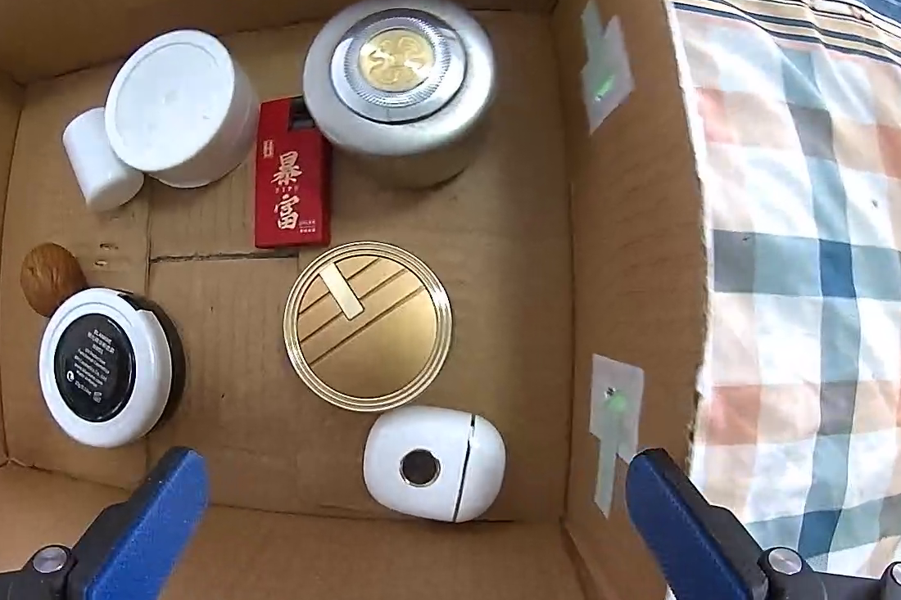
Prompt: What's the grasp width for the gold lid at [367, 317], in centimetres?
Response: About 6.2cm across.

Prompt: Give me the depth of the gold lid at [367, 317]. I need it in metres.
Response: That's 0.180m.

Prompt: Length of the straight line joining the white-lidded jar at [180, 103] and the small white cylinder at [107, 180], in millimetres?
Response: I get 51mm.

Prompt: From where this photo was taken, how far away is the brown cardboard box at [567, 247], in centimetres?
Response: That's 20.4cm.

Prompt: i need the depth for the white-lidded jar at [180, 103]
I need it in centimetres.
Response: Depth: 18.2cm.

